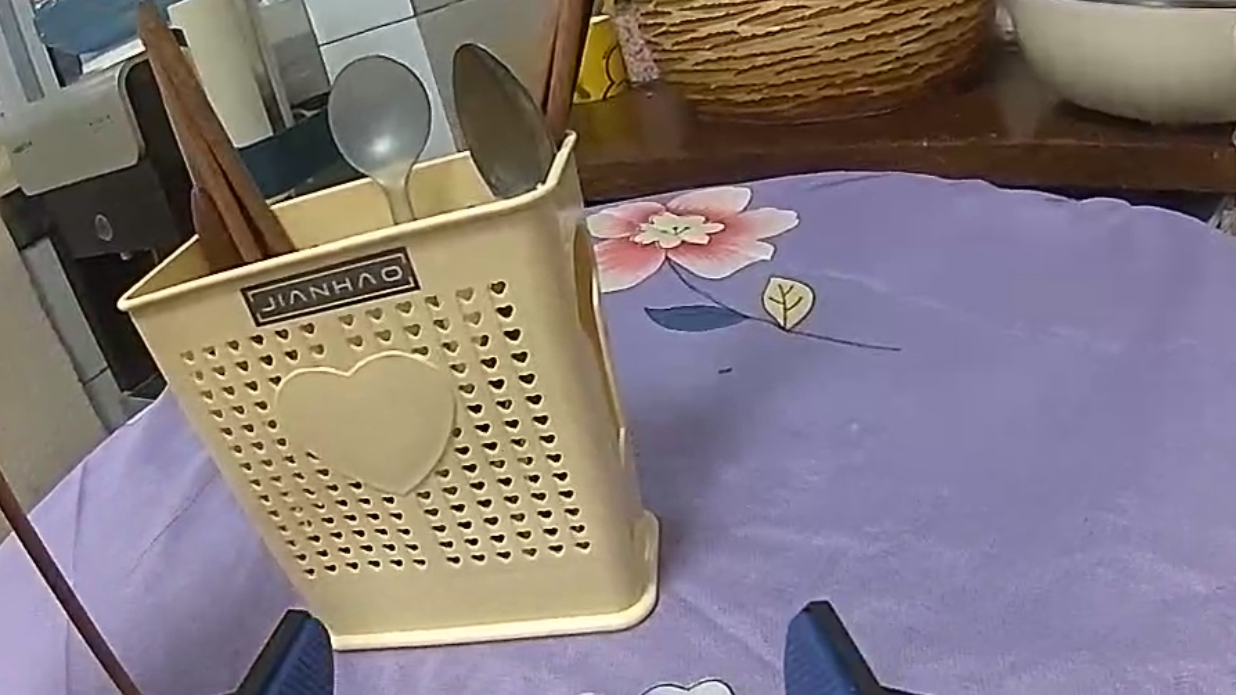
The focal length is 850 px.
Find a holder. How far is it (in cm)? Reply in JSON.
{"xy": [413, 407], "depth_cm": 24.6}
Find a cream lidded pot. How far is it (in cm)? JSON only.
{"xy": [1153, 33], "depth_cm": 48.0}
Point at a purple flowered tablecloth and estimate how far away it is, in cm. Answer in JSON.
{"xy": [1049, 504], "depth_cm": 26.5}
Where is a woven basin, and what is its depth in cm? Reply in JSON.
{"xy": [821, 26], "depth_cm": 65.7}
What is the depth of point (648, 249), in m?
0.552
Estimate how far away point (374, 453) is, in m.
0.257
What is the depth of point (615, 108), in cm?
99.9
